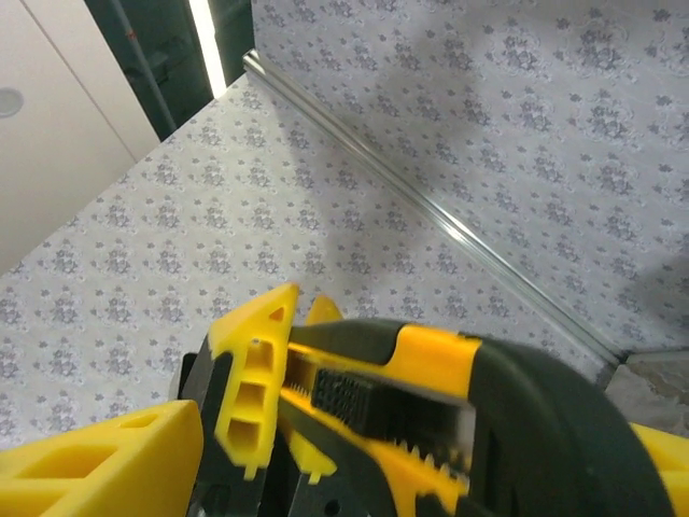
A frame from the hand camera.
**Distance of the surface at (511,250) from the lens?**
0.800 m

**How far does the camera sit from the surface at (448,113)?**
0.646 m

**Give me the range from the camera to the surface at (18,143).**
1.797 m

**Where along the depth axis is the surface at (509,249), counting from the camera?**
0.802 m

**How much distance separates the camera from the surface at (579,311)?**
0.798 m

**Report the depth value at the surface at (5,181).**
1.820 m

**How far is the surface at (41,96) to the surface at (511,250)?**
2.034 m

